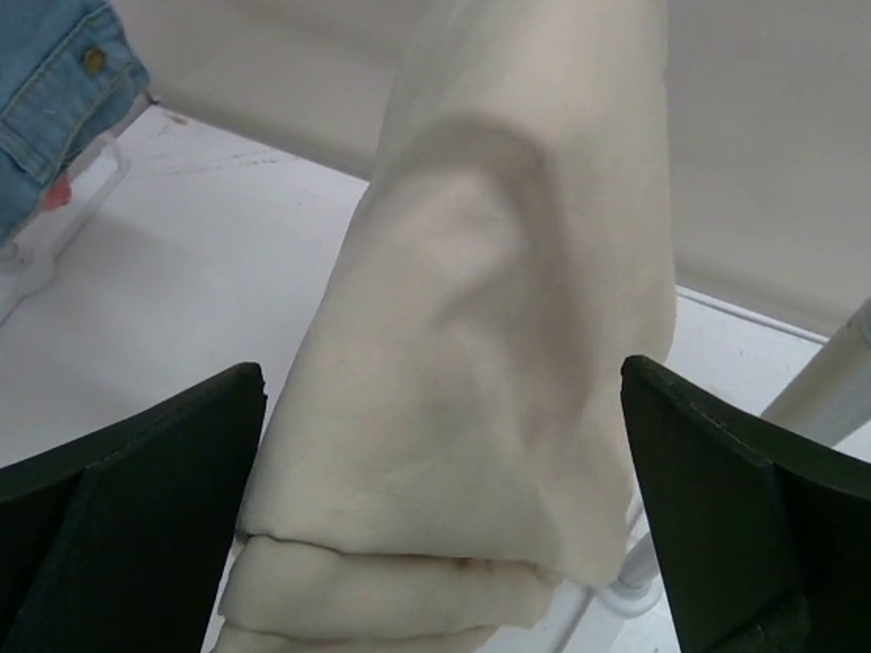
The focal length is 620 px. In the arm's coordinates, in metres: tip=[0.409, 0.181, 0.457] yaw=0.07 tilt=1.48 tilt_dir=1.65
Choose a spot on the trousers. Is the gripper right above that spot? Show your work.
Trousers: at (477, 306)
Spot straight below the gripper: (442, 372)
Error right in the image ≈ 0.008 m
Error up in the image ≈ 0.016 m
Image right, in the arm's axes = (cos(yaw), sin(yaw)) = (cos(0.07), sin(0.07)) = (0.998, 0.070)
Image up, in the arm's axes = (-sin(yaw), cos(yaw)) = (-0.070, 0.998)
Move = error right × image right + error up × image up = 0.008 × (0.998, 0.070) + 0.016 × (-0.070, 0.998) = (0.007, 0.017) m
Target = tip + move = (0.409, 0.181) + (0.007, 0.017) = (0.416, 0.198) m
Length of the move = √(0.007² + 0.017²) = 0.018 m
Lined up (within 0.02 m)? 0.018 < 0.02, so yes
